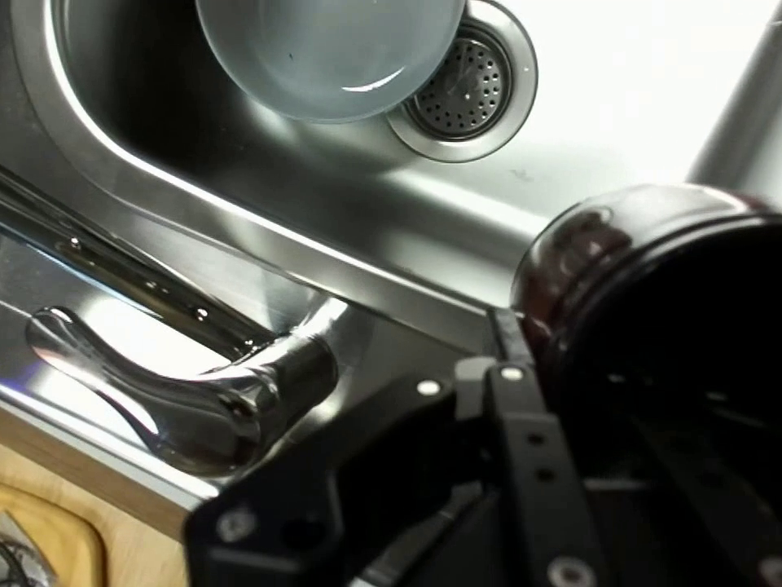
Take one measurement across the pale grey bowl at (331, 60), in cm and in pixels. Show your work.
Physical size ≈ 15.0 cm
Opposite edges: (219, 61), (442, 61)
Size in pixels = 442 − 219 = 223 px
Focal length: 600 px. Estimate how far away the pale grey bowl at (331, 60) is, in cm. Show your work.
Distance = focal length × physical size ÷ size in pixels = 600 × 15.0 ÷ 223 = 40.4 cm
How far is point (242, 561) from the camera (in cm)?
8.0
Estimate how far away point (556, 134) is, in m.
0.433
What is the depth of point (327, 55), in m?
0.448
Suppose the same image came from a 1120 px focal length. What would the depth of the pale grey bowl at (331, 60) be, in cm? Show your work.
Distance = focal length × physical size ÷ size in pixels = 1120 × 15.0 ÷ 223 = 75.3 cm
